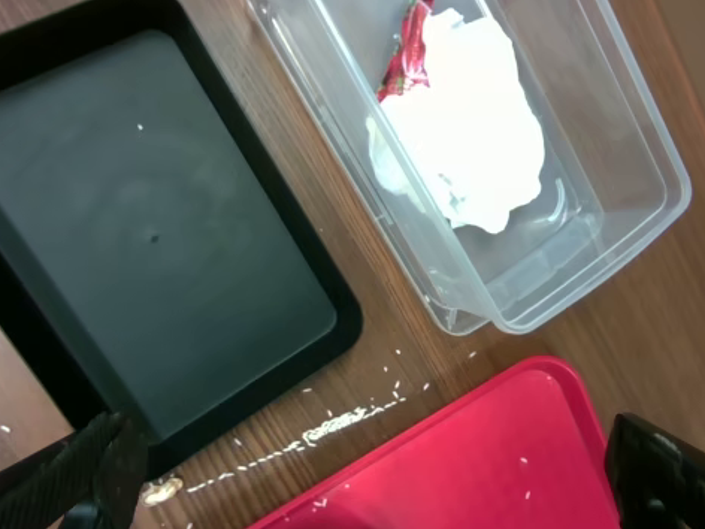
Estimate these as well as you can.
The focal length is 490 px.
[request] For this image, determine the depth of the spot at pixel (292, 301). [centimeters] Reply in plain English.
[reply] The estimated depth of the spot at pixel (292, 301) from the camera is 36.1 cm.
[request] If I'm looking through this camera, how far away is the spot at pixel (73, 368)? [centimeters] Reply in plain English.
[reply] Relative to the camera, the spot at pixel (73, 368) sits at a depth of 32.3 cm.
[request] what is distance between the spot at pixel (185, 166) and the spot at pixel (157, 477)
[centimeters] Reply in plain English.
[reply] The real-world distance between the spot at pixel (185, 166) and the spot at pixel (157, 477) is approximately 21.0 cm.
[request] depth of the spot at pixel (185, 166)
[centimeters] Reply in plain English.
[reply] The depth of the spot at pixel (185, 166) is 34.5 cm.
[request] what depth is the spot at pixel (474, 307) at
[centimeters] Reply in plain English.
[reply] From where the picture was taken, the spot at pixel (474, 307) is about 33.9 cm away.
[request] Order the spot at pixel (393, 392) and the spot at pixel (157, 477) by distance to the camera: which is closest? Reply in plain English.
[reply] Weighing the spot at pixel (393, 392) against the spot at pixel (157, 477) for camera distance, the nearer is the spot at pixel (157, 477).
